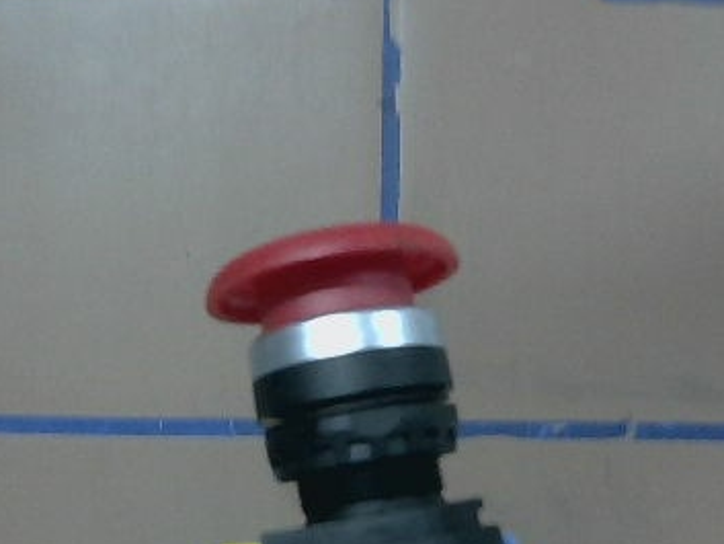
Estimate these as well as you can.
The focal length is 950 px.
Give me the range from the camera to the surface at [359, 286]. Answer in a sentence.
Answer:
From the look of it, the surface at [359, 286] is 162 mm from the camera.
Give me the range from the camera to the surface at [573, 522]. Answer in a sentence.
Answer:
From the look of it, the surface at [573, 522] is 517 mm from the camera.
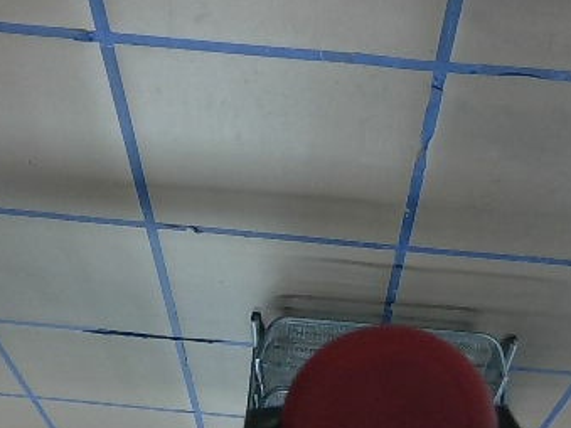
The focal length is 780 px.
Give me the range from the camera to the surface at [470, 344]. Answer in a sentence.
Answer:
From the look of it, the surface at [470, 344] is 854 mm from the camera.
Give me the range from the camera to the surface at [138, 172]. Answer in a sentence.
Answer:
From the look of it, the surface at [138, 172] is 682 mm from the camera.
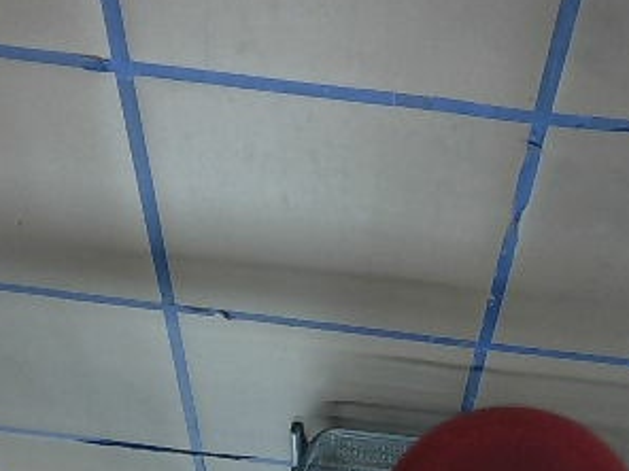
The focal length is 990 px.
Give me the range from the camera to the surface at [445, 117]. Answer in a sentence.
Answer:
From the look of it, the surface at [445, 117] is 563 mm from the camera.
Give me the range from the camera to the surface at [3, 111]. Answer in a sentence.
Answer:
From the look of it, the surface at [3, 111] is 616 mm from the camera.
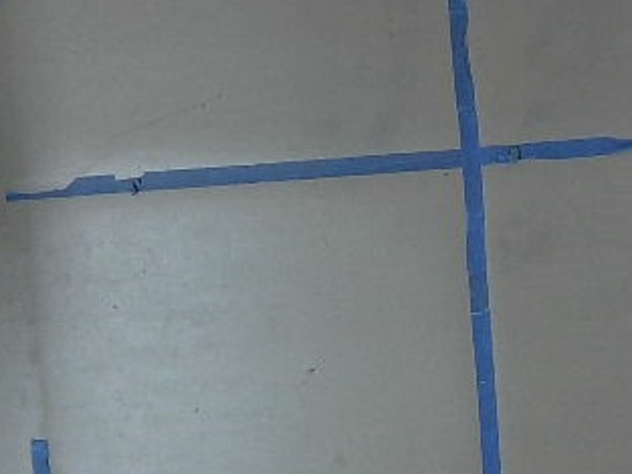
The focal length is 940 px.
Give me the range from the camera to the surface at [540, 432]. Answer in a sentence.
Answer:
From the look of it, the surface at [540, 432] is 508 mm from the camera.
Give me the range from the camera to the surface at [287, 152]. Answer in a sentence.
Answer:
From the look of it, the surface at [287, 152] is 505 mm from the camera.
